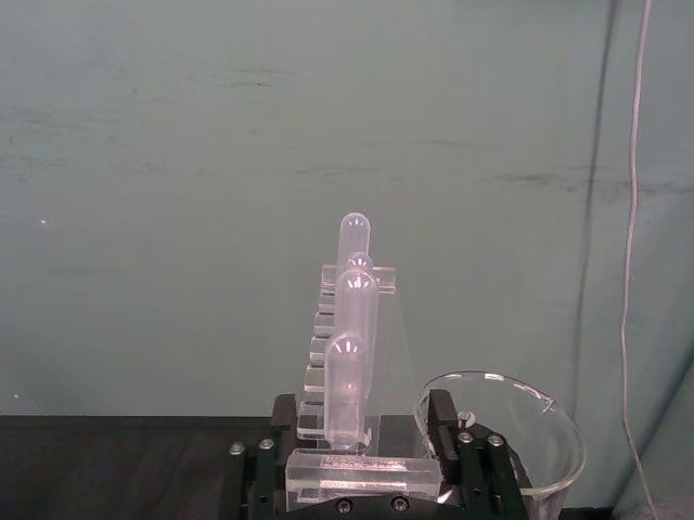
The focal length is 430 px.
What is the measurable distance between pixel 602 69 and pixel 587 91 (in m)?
0.034

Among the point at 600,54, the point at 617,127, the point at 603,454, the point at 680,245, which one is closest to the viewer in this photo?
the point at 600,54

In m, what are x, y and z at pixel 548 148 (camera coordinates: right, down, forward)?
(0.318, -0.177, 0.666)

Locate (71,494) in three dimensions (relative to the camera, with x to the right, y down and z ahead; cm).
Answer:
(-20.4, 17.4, 31.5)

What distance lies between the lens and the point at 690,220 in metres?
0.731

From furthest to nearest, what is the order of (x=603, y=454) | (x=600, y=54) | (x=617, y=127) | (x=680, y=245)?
(x=603, y=454), (x=680, y=245), (x=617, y=127), (x=600, y=54)

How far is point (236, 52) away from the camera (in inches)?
23.30

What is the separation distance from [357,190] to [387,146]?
0.082 meters

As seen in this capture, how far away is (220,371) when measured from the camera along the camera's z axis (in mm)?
832

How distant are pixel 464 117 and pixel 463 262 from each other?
0.806ft

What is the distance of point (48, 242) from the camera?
69.8 cm

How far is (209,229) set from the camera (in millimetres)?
702

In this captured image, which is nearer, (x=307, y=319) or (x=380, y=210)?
(x=380, y=210)

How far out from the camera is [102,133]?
2.075 ft

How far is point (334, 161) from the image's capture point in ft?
2.171

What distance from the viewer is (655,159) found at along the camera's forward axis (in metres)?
0.683

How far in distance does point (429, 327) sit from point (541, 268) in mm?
227

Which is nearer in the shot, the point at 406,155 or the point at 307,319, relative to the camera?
the point at 406,155

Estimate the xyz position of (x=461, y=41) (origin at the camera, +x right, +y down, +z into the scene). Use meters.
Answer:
(0.163, -0.310, 0.597)

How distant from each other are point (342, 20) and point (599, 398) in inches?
35.60

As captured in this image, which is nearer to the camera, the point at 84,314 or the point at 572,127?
the point at 572,127

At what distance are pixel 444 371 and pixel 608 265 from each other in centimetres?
36.2

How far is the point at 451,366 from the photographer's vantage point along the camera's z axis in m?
0.858
